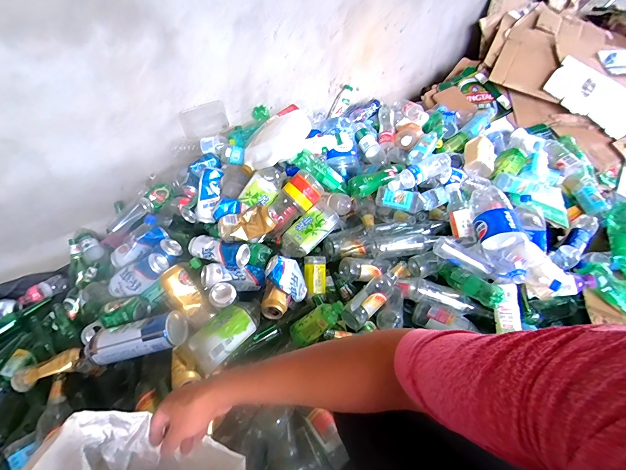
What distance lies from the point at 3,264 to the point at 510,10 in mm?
2426

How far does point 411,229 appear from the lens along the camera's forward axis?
1074 millimetres

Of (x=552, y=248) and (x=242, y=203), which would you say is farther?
(x=552, y=248)

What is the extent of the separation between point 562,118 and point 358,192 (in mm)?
990

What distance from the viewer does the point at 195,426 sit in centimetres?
45.6

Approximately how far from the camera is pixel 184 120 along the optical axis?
3.775ft

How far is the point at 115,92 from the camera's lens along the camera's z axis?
39.61 inches

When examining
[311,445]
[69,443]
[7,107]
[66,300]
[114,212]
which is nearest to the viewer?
[69,443]

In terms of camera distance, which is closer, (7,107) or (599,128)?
(7,107)

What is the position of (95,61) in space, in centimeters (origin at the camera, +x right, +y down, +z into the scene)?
(-64.7, -51.7, 93.1)

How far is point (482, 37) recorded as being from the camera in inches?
58.82

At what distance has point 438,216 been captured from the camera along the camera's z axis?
3.263 ft

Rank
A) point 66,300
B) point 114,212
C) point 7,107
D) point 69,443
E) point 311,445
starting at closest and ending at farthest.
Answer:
1. point 69,443
2. point 311,445
3. point 7,107
4. point 66,300
5. point 114,212

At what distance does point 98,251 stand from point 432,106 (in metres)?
1.49

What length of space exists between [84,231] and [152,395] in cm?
75.3

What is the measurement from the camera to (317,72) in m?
1.32

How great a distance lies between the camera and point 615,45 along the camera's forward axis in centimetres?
139.7

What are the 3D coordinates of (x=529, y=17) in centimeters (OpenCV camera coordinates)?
(103.0, -103.1, 145.6)

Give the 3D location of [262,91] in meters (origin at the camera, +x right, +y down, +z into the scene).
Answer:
(-0.197, -0.565, 1.225)

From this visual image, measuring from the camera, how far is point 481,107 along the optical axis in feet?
4.50

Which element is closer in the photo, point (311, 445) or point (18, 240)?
point (311, 445)

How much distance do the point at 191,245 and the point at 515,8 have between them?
1.90 metres

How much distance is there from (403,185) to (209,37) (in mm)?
805
